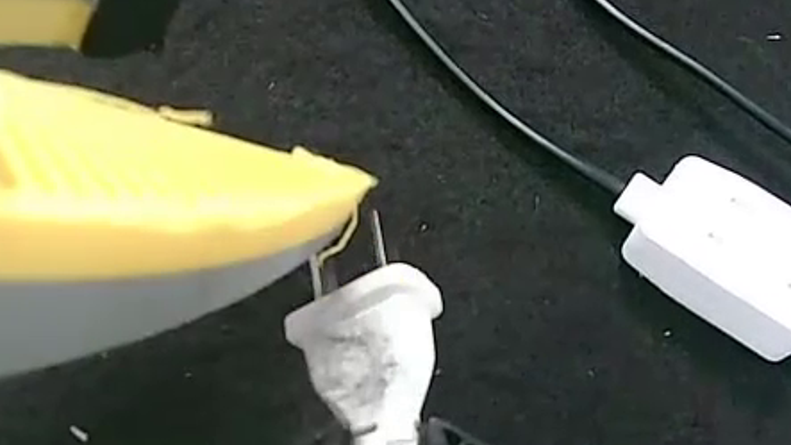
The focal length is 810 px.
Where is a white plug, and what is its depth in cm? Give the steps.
Position in the image: (725, 247)
Endpoints: (692, 309), (767, 192)
Size in pixels = sqrt((767 - 692)**2 + (309 - 192)**2) = 139 px
Physical size ~ 3.2 cm
Distance = focal length * physical size / size in pixels = 810 * 3.2 / 139 = 18.6 cm
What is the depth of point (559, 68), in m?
0.21
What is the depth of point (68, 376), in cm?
17.7
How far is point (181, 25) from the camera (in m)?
0.20
